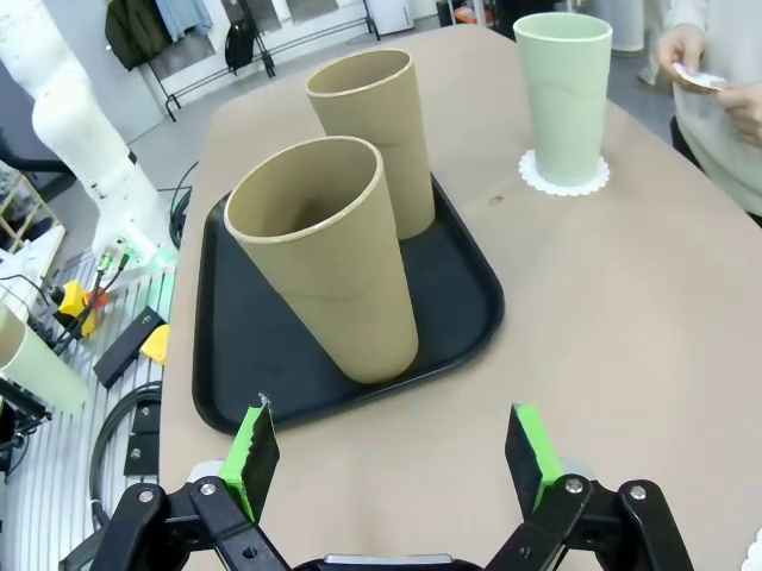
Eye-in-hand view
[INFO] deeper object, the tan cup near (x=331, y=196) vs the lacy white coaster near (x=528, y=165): lacy white coaster
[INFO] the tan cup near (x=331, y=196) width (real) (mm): 73
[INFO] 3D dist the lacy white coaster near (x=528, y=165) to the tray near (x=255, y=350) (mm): 331
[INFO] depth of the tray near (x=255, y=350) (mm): 359
